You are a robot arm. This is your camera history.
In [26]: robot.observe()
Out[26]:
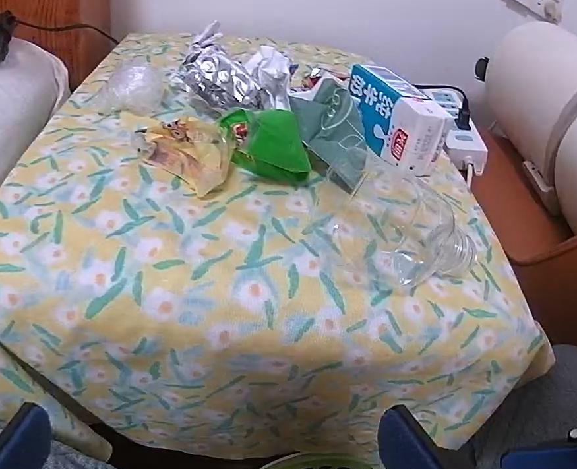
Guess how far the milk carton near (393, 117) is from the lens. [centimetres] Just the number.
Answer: 33.1
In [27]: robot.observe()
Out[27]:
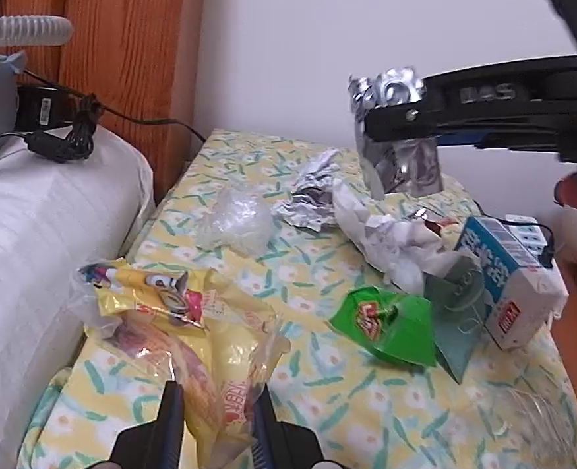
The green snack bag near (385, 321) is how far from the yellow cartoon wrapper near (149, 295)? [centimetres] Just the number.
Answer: 15.0
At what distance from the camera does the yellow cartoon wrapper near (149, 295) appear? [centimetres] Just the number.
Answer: 12.6
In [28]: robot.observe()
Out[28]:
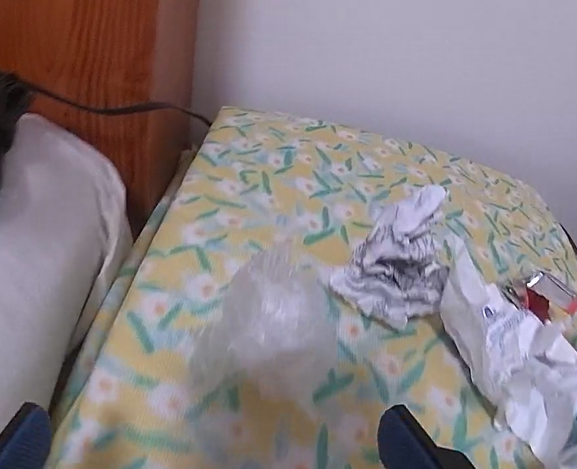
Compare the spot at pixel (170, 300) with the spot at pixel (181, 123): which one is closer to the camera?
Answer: spot at pixel (170, 300)
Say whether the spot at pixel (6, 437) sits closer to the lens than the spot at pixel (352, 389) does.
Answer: Yes.
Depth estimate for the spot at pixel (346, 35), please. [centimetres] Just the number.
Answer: 38.1
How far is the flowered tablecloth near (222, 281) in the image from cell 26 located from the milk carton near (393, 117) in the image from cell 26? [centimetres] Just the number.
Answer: 21.5
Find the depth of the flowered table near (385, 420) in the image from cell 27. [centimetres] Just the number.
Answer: 22.0
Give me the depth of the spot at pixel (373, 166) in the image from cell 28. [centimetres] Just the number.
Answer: 35.5
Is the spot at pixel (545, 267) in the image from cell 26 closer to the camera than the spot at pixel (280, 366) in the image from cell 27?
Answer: No.
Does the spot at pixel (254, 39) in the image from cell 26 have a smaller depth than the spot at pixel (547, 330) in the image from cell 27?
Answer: No.
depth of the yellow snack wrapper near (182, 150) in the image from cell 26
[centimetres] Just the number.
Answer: 26.6
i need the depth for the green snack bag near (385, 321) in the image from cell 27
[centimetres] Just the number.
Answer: 23.1
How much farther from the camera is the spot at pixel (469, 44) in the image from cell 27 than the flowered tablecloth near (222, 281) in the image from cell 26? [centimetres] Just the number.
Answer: 33.1
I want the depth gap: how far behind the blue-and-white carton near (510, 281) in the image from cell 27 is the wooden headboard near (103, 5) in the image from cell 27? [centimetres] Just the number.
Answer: 7.5
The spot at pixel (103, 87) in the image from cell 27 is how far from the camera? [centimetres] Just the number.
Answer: 40.4
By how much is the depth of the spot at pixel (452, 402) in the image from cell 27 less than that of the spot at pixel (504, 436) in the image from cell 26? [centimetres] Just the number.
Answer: 4.9
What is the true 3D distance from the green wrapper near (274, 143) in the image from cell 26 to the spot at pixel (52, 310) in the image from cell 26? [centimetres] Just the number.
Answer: 16.8
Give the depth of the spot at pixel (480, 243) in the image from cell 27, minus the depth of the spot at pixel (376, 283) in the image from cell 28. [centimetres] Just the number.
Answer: 12.9
